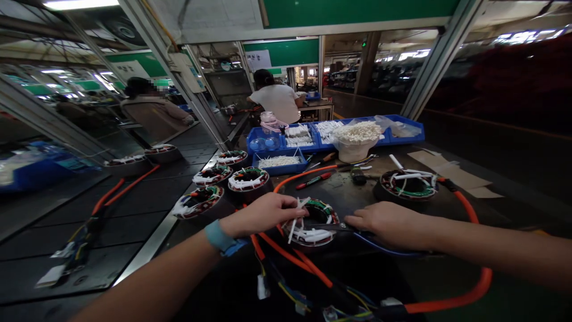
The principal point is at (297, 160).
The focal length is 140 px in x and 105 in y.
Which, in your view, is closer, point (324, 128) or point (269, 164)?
point (269, 164)

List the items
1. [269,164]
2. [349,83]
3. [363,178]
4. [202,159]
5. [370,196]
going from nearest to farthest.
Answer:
[370,196]
[363,178]
[269,164]
[202,159]
[349,83]

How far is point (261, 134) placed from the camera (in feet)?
2.506

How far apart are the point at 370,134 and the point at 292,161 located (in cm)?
30.9

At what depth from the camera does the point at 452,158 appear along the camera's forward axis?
0.558 m

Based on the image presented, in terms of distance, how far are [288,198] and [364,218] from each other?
0.129 m

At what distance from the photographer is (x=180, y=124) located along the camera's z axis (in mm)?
1397

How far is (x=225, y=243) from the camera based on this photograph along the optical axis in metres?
0.182

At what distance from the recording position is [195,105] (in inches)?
20.97

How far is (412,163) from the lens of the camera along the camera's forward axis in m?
0.528

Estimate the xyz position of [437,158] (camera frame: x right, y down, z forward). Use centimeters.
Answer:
(55.5, -1.0, 55.3)

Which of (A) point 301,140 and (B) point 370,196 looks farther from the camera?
(A) point 301,140

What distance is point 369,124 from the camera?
44.7 cm

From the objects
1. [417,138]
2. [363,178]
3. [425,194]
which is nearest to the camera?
[425,194]

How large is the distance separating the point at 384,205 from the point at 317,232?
13.0 cm

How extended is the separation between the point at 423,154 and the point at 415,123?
20.4 cm

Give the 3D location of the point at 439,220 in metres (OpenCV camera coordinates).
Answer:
(0.198, 0.111, 0.195)

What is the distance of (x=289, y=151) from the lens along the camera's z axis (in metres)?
0.610

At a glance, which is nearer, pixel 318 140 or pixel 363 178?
pixel 363 178

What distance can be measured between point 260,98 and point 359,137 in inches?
48.14

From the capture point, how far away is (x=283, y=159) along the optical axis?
589 mm

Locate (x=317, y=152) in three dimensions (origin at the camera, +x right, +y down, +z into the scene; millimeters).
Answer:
(96, -45, 644)

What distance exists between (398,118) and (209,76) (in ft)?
7.398
